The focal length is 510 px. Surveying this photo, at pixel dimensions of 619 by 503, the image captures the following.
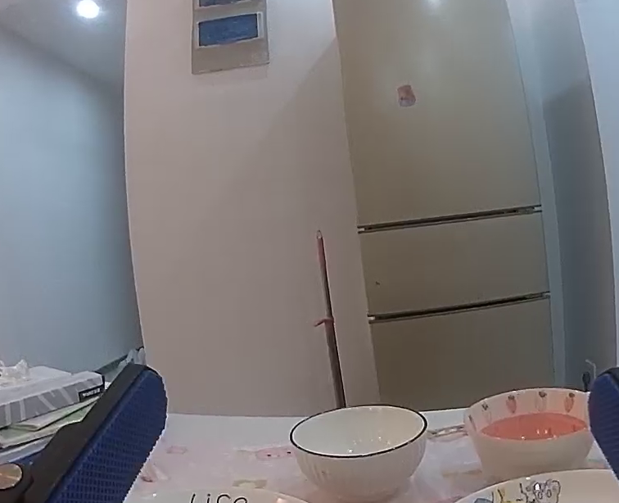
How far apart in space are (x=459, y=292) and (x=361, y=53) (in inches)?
28.38

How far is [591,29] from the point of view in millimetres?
1309

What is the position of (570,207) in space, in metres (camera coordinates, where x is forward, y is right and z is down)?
(1.629, 0.931, -0.151)

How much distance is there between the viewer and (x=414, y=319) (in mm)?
1332

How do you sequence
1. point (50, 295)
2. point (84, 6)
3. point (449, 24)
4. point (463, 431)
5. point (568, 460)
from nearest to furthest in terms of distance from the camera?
1. point (568, 460)
2. point (463, 431)
3. point (449, 24)
4. point (84, 6)
5. point (50, 295)

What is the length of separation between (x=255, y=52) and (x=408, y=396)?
1387 millimetres

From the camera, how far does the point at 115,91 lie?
4.021m

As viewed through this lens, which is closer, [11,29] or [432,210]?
[432,210]

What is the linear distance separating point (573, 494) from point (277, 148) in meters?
1.697

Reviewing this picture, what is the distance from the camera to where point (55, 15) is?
99.51 inches

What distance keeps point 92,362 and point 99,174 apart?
1.466 m

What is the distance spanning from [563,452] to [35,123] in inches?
138.90

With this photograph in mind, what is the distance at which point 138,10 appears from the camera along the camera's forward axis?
6.339 ft

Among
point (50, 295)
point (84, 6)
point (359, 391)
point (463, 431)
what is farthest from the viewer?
point (50, 295)

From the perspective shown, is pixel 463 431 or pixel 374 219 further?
pixel 374 219

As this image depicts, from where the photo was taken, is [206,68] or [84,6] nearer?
[206,68]

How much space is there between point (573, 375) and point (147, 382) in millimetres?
1964

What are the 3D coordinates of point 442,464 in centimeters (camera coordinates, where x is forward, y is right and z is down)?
(43.6, 12.1, 20.3)

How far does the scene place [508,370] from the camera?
4.301ft

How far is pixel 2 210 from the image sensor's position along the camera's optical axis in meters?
2.645

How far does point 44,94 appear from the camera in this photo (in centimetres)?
307.0

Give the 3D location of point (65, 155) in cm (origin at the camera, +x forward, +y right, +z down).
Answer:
(333.4, -180.0, -66.8)

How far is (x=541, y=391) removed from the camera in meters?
0.430
